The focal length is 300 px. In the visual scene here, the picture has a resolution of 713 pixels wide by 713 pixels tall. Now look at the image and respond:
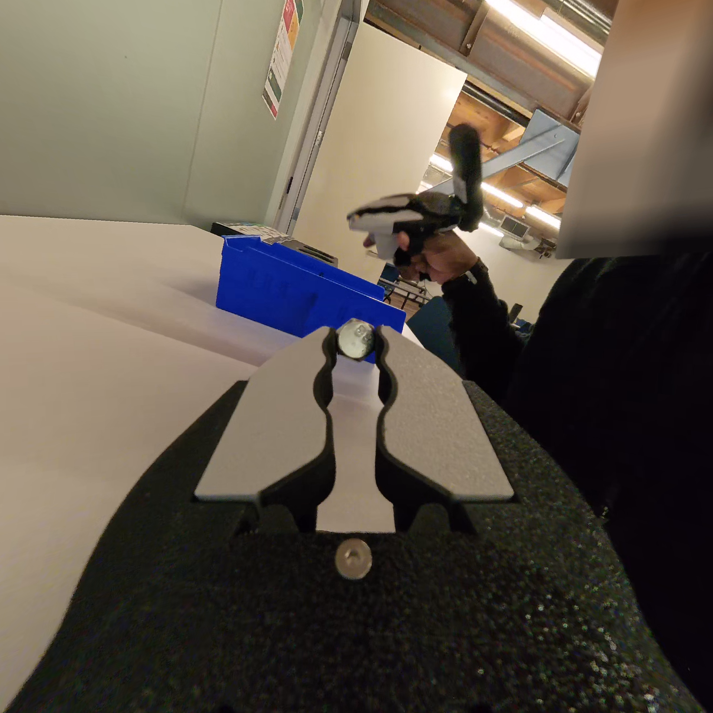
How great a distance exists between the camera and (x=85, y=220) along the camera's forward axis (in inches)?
22.14

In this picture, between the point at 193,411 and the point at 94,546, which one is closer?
the point at 94,546

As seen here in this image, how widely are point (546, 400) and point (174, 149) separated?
1004mm

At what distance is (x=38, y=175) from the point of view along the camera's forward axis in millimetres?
470

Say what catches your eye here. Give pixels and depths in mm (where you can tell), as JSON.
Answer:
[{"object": "black box", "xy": [247, 227]}, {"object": "blue bin", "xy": [277, 293], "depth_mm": 431}, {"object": "white table", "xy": [96, 386], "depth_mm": 217}, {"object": "silver hex bolt", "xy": [355, 339], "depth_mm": 121}, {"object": "dark sleeve", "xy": [482, 320], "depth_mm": 475}]

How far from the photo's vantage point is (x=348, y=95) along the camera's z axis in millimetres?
2452

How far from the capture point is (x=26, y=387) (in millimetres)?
192

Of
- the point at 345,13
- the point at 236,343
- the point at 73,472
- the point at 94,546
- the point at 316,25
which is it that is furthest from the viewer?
the point at 345,13

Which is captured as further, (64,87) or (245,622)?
(64,87)

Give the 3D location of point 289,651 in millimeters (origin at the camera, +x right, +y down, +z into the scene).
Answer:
(-9, 40, 41)

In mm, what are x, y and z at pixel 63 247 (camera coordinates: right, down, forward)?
(-405, -151, 414)

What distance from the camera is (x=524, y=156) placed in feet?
10.054

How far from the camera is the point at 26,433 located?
0.166 meters

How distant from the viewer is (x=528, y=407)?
0.343 m

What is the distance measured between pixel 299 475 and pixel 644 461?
295 mm

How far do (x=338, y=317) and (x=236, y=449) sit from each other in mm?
387

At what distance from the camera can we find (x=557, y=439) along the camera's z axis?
301 millimetres

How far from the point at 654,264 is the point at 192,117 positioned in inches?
41.29
